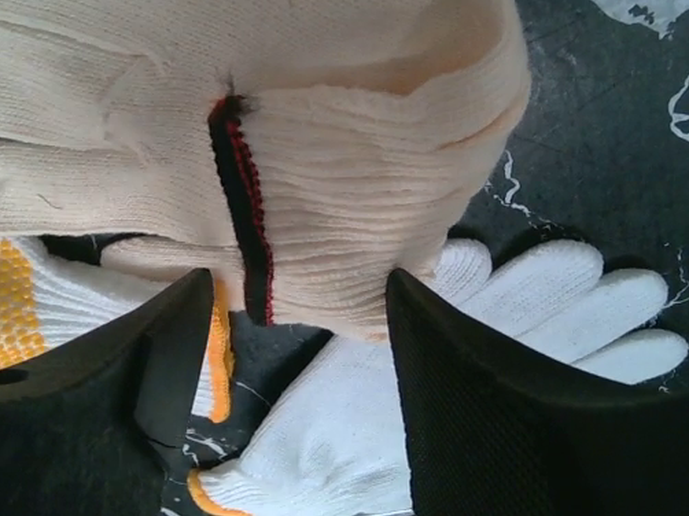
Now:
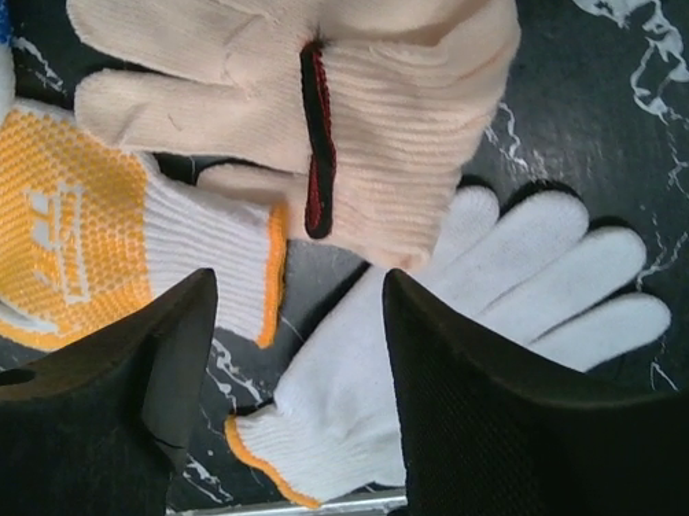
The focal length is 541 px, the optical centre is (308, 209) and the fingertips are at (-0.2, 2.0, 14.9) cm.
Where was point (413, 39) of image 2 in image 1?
[373, 82]
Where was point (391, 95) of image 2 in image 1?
[346, 166]
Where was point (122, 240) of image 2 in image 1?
[14, 348]
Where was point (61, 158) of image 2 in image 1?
out of view
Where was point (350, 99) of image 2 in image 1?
[287, 173]
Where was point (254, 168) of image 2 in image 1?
[172, 242]
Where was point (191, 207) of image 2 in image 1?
[97, 299]
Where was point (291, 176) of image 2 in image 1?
[221, 250]
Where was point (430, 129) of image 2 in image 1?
[403, 203]
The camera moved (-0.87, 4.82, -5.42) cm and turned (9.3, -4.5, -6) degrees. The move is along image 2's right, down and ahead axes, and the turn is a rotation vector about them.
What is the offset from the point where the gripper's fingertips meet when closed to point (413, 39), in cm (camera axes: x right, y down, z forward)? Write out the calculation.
In image 1: (373, 82)
Lens distortion: small
Without the rotation = (373, 82) rotated by (-9.3, 4.5, 6) degrees = (423, 180)
Parallax in y = 180 - 39 = 141 px
Pixels from centre = 180 - 209 = -29 px
Depth = (focal length * move down - pixels from centre * move ahead) / parallax = (541 * 4.82 - (-29) * (-5.42)) / 141 = (2607.62 - 157.18) / 141 = 2450.44 / 141 = 17.4 cm
Right of the camera = (x - centre x) * depth / focal length = (413 - 308) * 17.4 / 541 = 3.4 cm
Down from the camera = (y - centre y) * depth / focal length = (39 - 209) * 17.4 / 541 = -5.5 cm
Offset = (right, down, depth) - fingertips = (3.4, -5.5, 17.4) - (-0.2, 2.0, 14.9) = (3.6, -7.5, 2.5) cm
Between the fingers? no
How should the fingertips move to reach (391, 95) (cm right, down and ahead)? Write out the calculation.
In image 1: (346, 166)
Lens distortion: small
Without the rotation = (346, 166) rotated by (-9.3, 4.5, 6) degrees = (389, 260)
Parallax in y = 260 - 95 = 165 px
Pixels from centre = 260 - 209 = 51 px
Depth = (focal length * move down - pixels from centre * move ahead) / parallax = (541 * 4.82 - 51 * (-5.42)) / 165 = (2607.62 - (-276.42)) / 165 = 2884.04 / 165 = 17.5 cm
Right of the camera = (x - centre x) * depth / focal length = (391 - 308) * 17.5 / 541 = 2.7 cm
Down from the camera = (y - centre y) * depth / focal length = (95 - 209) * 17.5 / 541 = -3.7 cm
Offset = (right, down, depth) - fingertips = (2.7, -3.7, 17.5) - (-0.2, 2.0, 14.9) = (2.9, -5.7, 2.6) cm
Between the fingers? no
